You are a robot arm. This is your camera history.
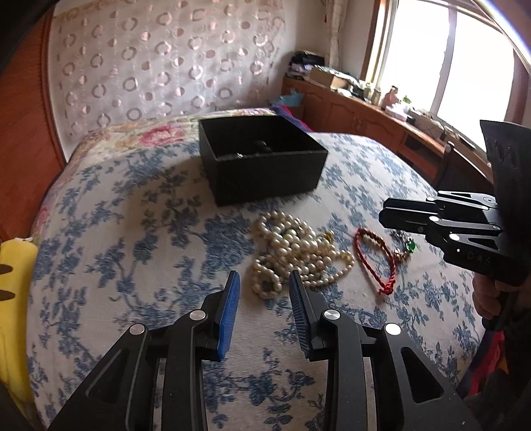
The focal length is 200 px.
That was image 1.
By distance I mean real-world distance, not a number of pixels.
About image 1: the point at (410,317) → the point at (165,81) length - 2171 mm.
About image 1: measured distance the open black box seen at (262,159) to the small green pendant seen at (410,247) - 194 mm.
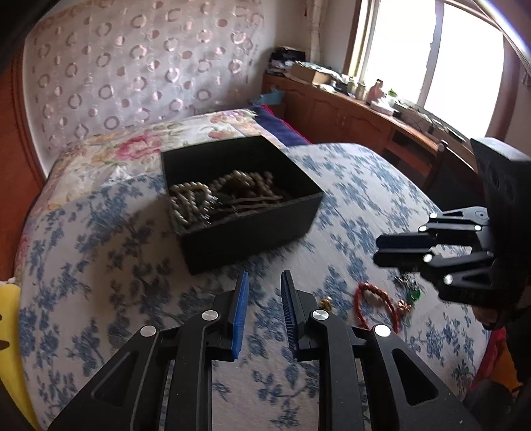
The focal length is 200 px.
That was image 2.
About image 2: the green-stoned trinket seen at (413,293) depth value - 168 mm.
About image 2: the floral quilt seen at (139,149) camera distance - 843 mm.
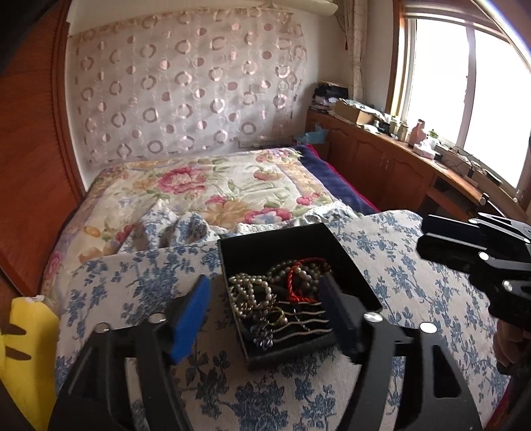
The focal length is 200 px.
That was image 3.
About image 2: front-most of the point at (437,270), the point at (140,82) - The point at (437,270).
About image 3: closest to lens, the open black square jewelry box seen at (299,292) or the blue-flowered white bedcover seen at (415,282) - The open black square jewelry box.
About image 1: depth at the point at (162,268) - 155 mm.
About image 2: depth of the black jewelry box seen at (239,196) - 207 mm.
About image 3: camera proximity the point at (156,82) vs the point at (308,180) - The point at (308,180).
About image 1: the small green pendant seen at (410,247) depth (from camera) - 194 mm.
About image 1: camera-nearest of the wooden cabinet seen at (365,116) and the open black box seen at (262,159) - The open black box.
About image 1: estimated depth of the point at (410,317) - 143 mm.
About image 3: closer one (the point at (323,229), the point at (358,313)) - The point at (358,313).
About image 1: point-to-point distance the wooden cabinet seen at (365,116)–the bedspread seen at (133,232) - 1585 mm.
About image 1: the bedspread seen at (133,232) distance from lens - 174 mm.
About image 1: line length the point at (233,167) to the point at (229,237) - 66 mm.
